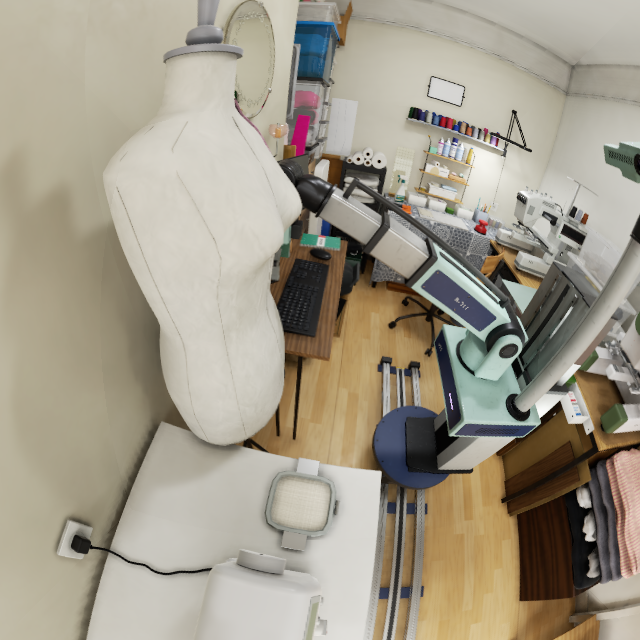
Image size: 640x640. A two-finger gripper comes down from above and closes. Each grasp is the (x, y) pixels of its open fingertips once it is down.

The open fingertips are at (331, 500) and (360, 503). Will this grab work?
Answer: No

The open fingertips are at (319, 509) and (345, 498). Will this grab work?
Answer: Yes

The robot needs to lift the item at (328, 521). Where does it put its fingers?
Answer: [[322, 509], [343, 514]]

